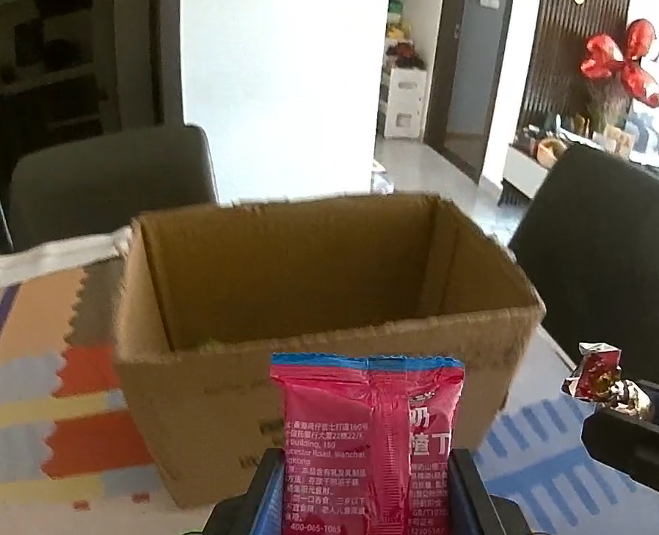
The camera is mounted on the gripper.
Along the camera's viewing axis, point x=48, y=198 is 65.6 centimeters out.
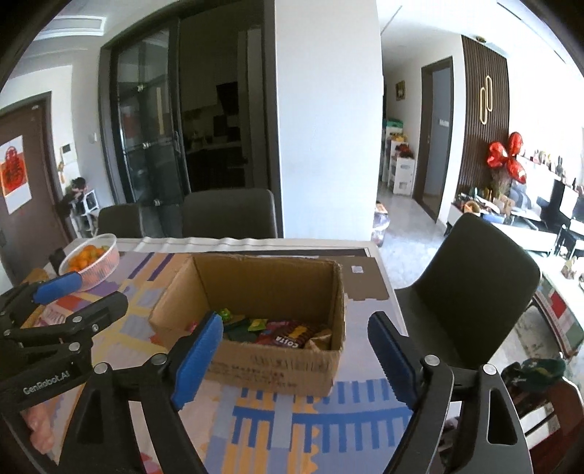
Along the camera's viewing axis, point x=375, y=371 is 31.0 centimeters out.
